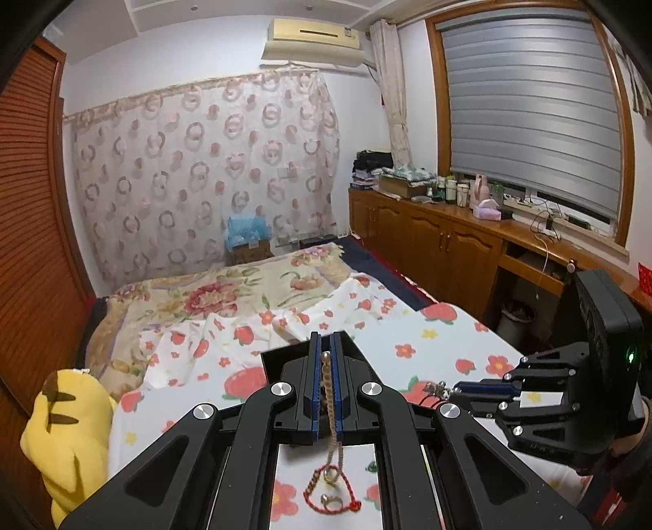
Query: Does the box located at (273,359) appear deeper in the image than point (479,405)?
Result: Yes
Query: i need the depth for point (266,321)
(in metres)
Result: Approx. 0.875 metres
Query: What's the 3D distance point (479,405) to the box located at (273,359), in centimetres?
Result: Approx. 26.9 centimetres
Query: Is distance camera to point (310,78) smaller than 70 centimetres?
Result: No
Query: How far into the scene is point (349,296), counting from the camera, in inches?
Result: Approx. 39.4 inches
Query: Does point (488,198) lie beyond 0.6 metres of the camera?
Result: Yes
